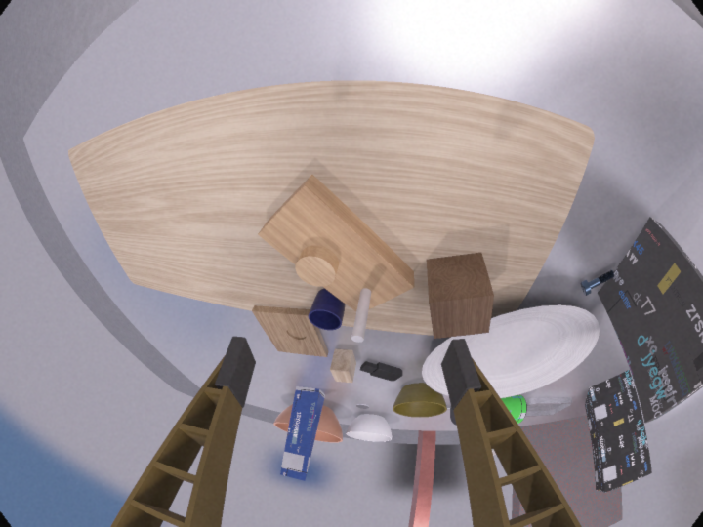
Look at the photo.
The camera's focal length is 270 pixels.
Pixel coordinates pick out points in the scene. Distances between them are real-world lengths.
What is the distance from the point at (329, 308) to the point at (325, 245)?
67 mm
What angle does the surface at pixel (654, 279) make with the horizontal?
90°
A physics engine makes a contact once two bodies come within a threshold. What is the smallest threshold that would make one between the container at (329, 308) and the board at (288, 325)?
18 mm
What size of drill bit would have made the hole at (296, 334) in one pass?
24 mm
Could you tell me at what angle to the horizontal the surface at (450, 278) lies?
90°
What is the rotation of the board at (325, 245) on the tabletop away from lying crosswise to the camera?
45°
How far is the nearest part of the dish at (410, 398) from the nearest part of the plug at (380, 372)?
33 mm
